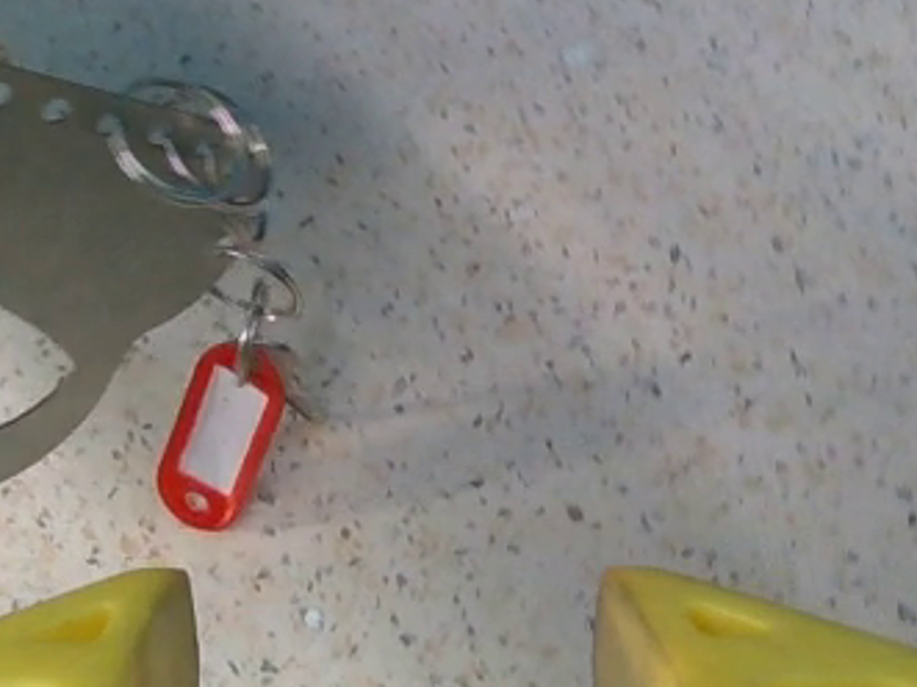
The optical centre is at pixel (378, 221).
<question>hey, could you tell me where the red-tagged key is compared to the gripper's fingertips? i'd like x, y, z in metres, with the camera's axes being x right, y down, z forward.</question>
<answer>-0.034, 0.009, 0.146</answer>
